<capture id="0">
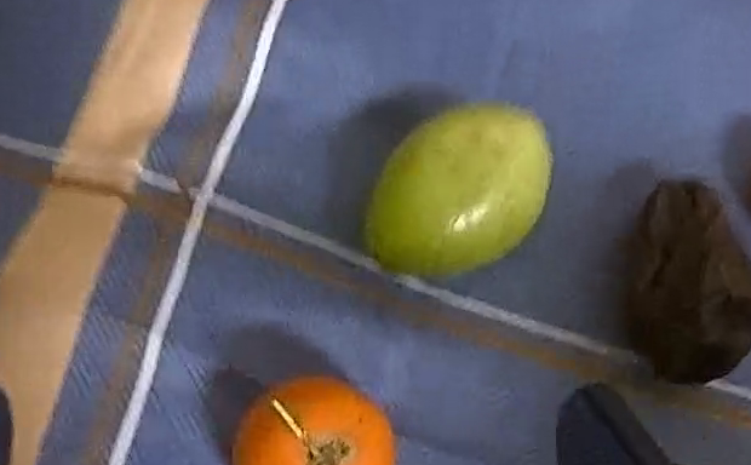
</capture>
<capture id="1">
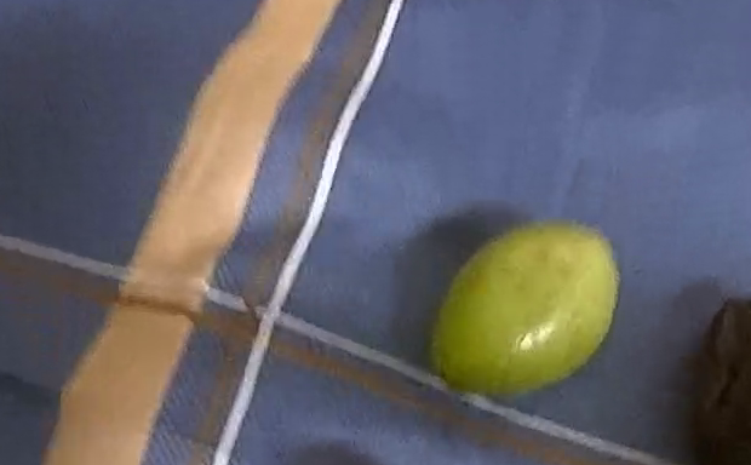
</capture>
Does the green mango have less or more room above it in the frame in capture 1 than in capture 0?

more

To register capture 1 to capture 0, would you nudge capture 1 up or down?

up

